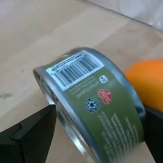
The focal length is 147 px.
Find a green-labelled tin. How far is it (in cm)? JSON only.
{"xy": [89, 102], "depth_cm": 7.4}
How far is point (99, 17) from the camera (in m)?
0.190
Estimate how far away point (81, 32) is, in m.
0.178
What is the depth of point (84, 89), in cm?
7.6
